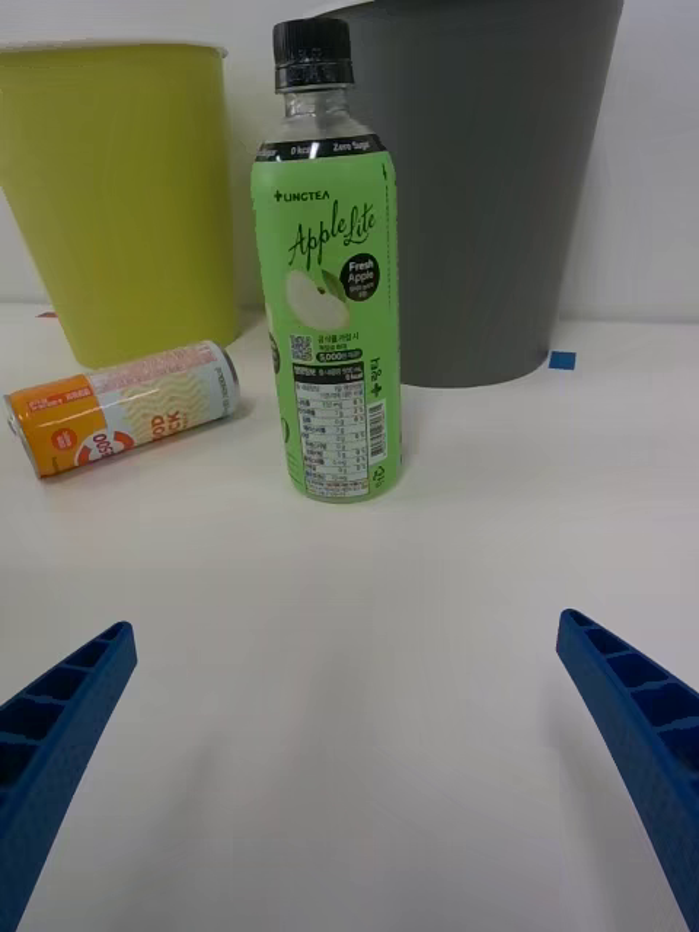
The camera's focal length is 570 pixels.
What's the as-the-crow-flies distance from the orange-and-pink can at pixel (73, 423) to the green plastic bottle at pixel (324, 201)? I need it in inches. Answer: Somewhere around 7.7 inches.
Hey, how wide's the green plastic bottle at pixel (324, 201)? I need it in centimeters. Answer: Roughly 5.9 centimeters.
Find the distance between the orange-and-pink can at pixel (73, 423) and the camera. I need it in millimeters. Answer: 326 millimeters or so.
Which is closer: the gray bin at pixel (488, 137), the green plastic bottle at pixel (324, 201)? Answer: The closer one is the green plastic bottle.
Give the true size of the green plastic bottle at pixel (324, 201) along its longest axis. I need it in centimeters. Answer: close to 20.4 centimeters
